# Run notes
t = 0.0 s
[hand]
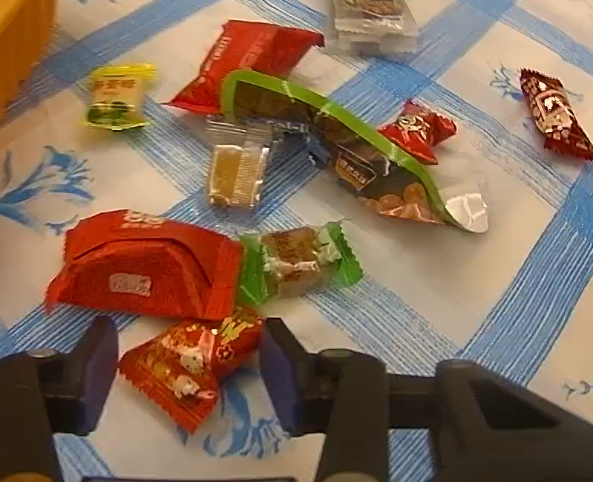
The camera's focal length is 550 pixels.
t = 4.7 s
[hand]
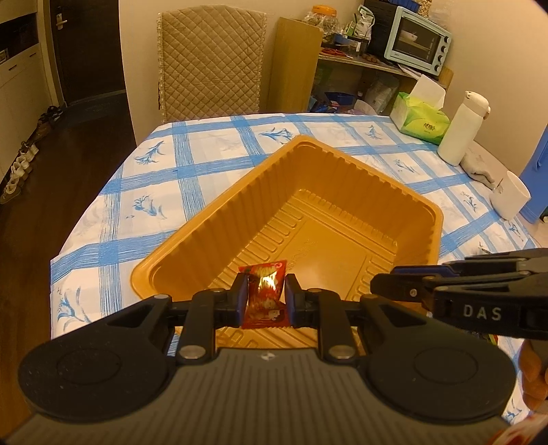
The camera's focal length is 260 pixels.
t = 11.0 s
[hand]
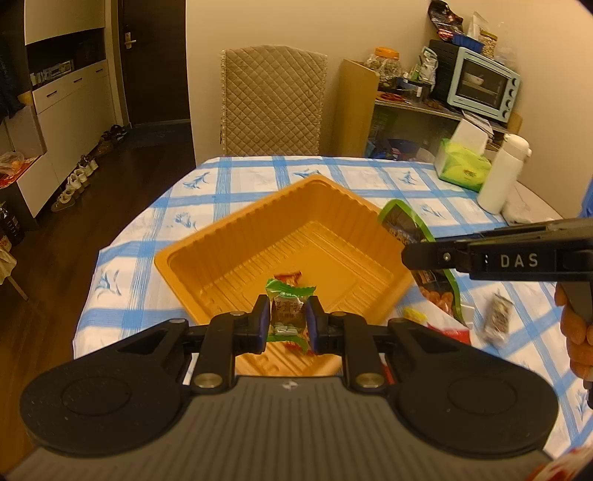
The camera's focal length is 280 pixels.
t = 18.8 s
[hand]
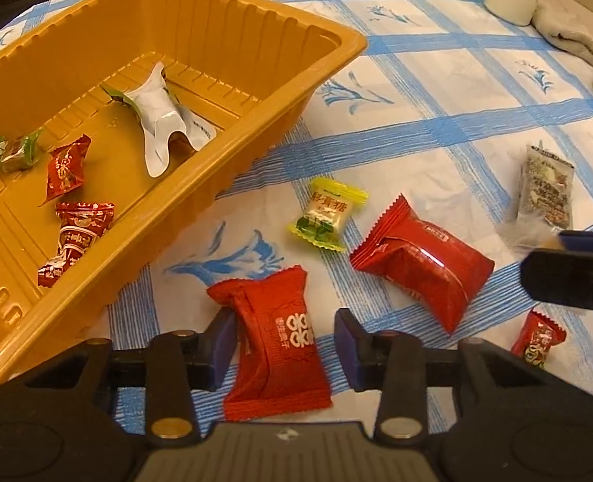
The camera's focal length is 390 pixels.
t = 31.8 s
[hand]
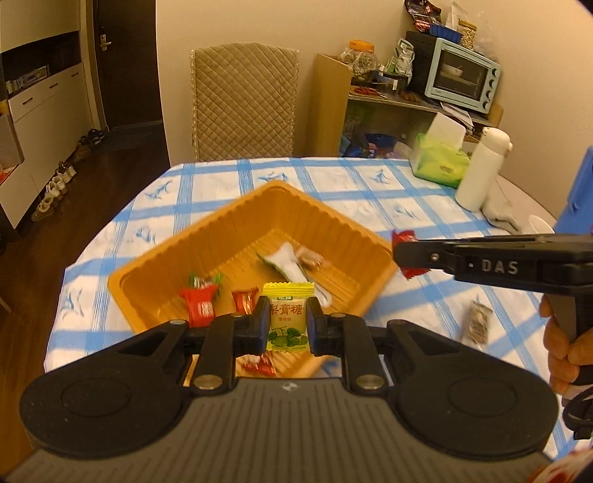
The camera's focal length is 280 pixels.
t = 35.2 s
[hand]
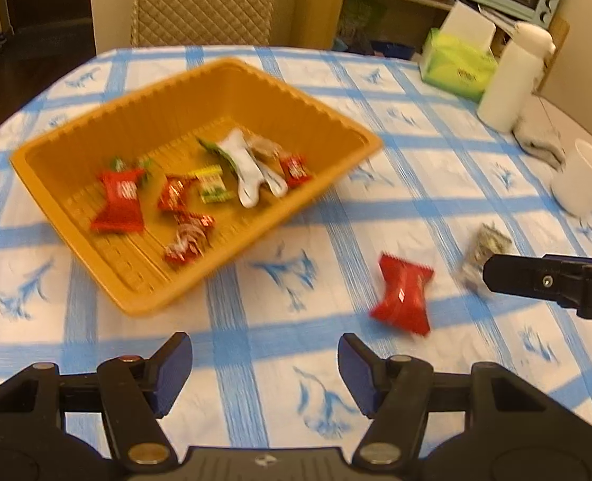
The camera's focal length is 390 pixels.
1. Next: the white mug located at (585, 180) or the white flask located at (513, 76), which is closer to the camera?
the white mug
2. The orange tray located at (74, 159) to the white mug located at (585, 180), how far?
60.1 cm
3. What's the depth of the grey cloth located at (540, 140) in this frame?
52.5 cm
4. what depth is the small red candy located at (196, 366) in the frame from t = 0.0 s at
16.2 cm
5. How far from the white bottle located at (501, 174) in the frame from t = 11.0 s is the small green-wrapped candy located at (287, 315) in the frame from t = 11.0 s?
57.3 cm
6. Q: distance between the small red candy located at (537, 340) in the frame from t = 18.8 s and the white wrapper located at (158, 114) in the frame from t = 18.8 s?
24.0 cm
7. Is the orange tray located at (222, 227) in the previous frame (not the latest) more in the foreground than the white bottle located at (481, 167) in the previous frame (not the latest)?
yes
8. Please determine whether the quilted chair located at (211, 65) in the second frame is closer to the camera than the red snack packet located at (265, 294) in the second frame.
no
